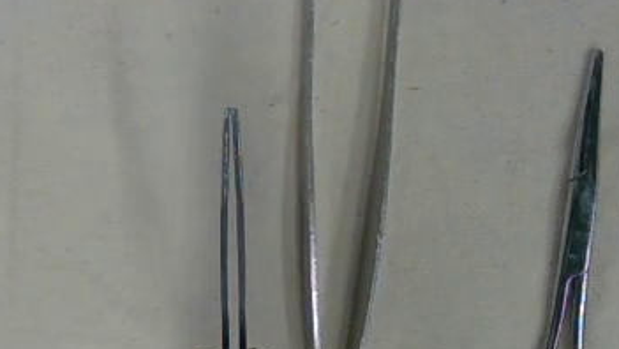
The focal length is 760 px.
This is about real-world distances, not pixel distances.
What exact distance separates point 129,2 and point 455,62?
66 mm

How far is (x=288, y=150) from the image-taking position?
0.159 m

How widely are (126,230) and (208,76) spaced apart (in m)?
0.037

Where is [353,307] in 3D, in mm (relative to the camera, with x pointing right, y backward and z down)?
(9, -162, 29)

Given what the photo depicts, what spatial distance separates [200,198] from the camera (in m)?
0.160

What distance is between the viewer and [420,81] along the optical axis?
15.7 centimetres

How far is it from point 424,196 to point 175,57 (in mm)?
58

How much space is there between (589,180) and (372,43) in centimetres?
5.2

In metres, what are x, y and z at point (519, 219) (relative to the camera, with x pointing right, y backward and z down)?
(0.043, -0.160, 0.010)

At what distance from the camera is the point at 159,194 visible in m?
0.160

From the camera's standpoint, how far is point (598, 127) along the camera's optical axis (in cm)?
15.8

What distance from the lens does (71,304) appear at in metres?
0.162

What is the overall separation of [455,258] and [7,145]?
97 millimetres

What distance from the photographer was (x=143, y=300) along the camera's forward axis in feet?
0.531

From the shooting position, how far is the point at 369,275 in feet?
0.529

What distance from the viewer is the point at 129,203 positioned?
6.29 inches

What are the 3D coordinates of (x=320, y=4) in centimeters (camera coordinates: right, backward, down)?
(0.2, -15.6, -3.3)

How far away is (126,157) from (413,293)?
6.7cm
